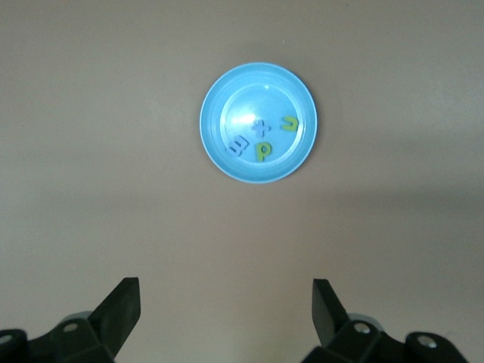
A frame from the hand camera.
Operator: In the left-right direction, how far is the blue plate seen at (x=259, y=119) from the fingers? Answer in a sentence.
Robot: To line the gripper up with the blue plate seen at (x=259, y=119), it needs to move 3.6 centimeters to the right.
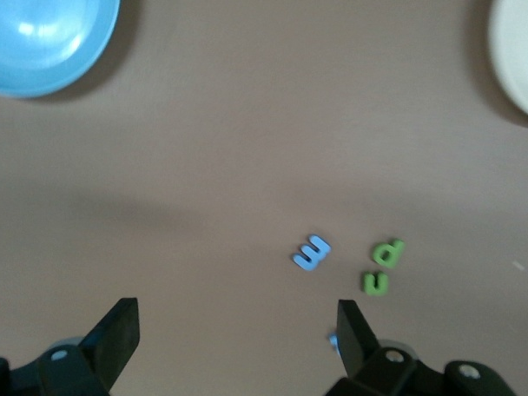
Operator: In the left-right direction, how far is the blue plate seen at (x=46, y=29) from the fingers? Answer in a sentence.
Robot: To line the gripper up with the blue plate seen at (x=46, y=29), it needs to move 19.0 centimeters to the left.
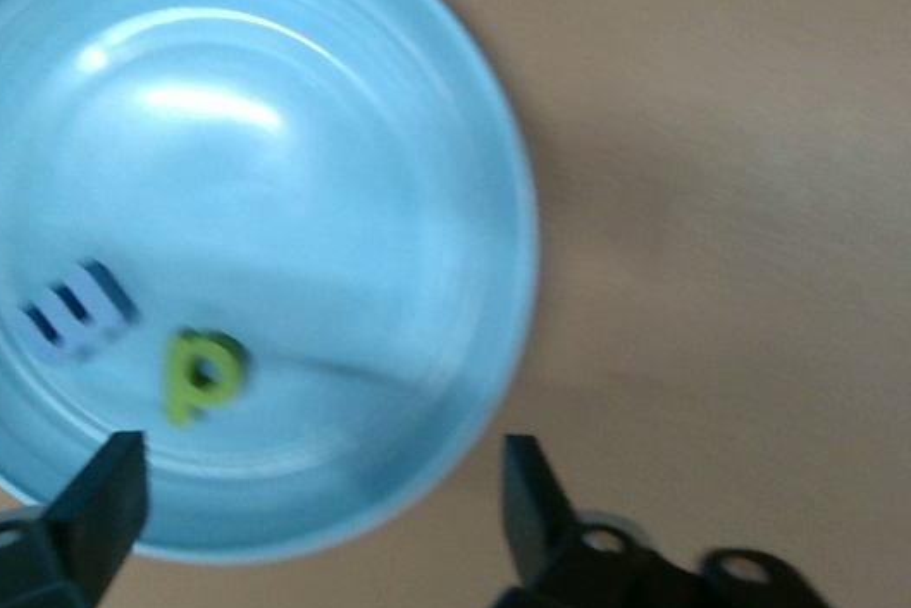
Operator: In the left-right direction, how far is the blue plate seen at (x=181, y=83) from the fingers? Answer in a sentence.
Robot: To line the gripper up with the blue plate seen at (x=181, y=83), it needs to move 4.6 centimeters to the left.
